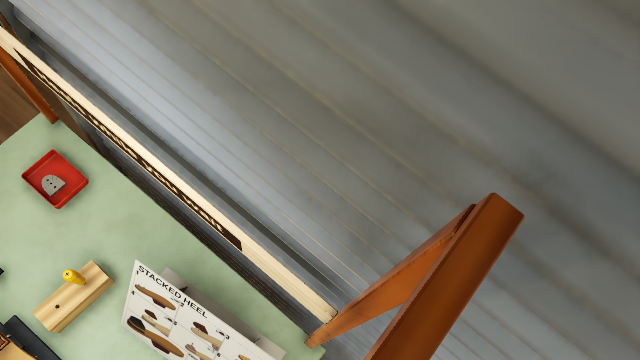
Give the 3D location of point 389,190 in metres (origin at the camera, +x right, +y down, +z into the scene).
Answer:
(0.068, 0.010, 0.490)

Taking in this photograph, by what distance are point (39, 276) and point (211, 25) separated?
1204mm

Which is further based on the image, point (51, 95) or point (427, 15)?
point (51, 95)

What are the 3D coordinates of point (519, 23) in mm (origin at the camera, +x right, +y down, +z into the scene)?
(102, -80, 258)

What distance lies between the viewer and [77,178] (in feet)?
4.981

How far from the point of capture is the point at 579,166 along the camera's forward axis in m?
0.313

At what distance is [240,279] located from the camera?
1.467m

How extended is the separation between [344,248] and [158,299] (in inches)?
26.10

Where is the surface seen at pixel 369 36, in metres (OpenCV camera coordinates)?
(0.034, -0.098, 0.344)

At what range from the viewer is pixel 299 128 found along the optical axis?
52.3 centimetres

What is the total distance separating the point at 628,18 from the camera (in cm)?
22.5

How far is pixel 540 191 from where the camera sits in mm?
337

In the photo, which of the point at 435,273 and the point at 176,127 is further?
the point at 176,127

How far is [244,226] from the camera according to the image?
1115 mm

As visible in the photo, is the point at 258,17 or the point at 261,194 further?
the point at 261,194

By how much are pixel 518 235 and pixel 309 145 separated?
25.2 centimetres

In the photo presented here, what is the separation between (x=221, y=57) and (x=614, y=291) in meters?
0.412

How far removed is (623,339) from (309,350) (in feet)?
3.553

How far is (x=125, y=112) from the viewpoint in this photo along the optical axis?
42.72 inches

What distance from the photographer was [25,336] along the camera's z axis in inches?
52.83

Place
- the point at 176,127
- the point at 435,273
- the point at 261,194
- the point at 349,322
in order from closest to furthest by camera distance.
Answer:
the point at 435,273, the point at 349,322, the point at 261,194, the point at 176,127

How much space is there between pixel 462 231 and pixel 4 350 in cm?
135.0

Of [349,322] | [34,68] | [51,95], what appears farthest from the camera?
[51,95]
